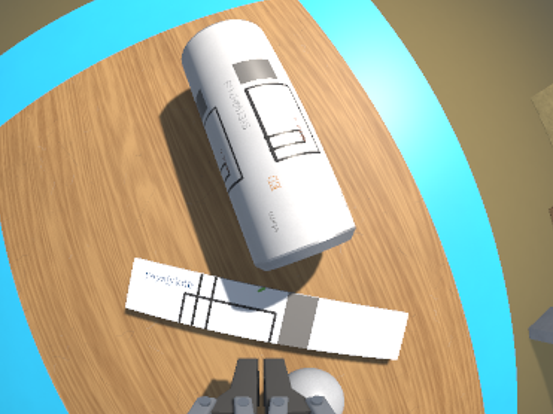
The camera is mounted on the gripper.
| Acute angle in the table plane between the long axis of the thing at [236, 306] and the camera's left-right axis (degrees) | 11 |
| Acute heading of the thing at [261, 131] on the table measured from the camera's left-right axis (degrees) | 69 |
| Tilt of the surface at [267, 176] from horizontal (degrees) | 20 |
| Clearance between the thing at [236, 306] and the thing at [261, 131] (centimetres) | 1.3 |
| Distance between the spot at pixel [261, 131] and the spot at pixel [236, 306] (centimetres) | 9.2 |
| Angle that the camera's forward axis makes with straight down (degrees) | 12 |
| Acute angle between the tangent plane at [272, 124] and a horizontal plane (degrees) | 3 |
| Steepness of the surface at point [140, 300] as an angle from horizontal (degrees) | 0 |
